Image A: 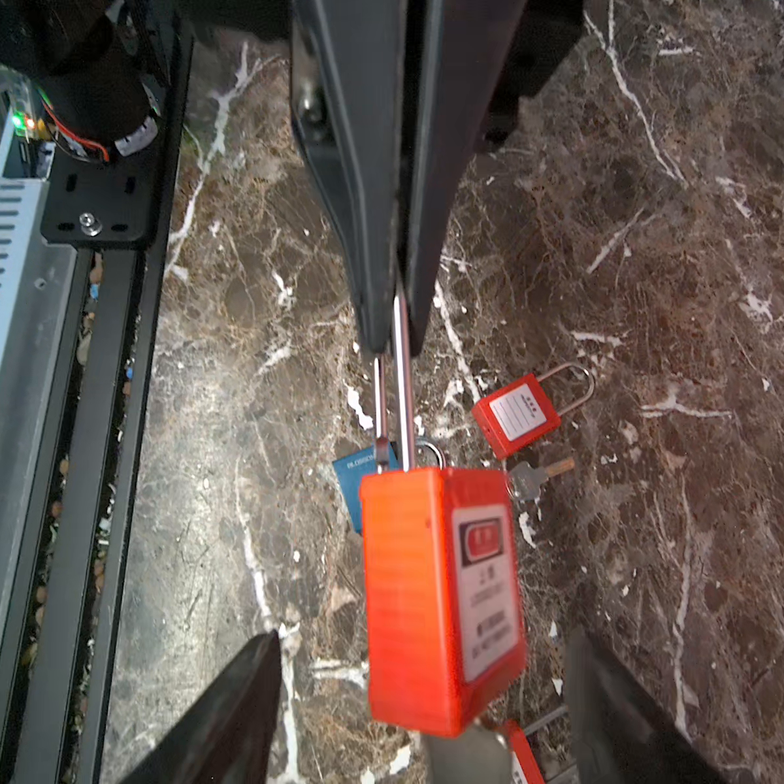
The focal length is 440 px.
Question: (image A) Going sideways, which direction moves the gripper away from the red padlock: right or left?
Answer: Left.

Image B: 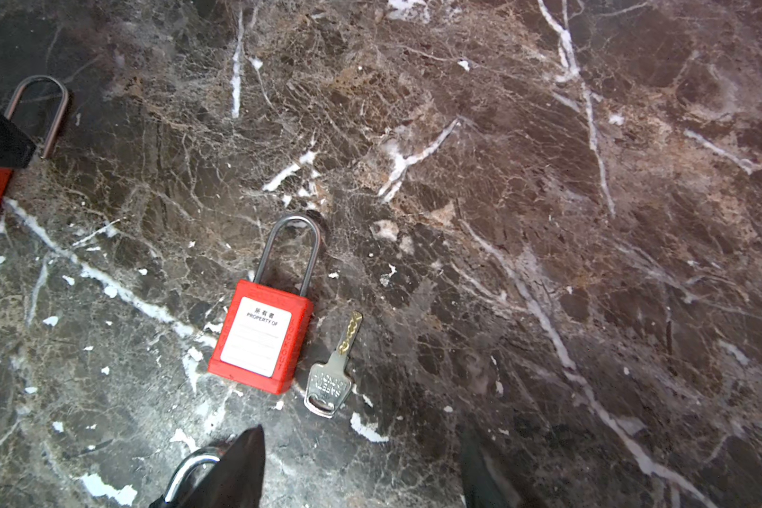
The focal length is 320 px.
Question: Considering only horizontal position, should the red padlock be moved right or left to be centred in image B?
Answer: Right.

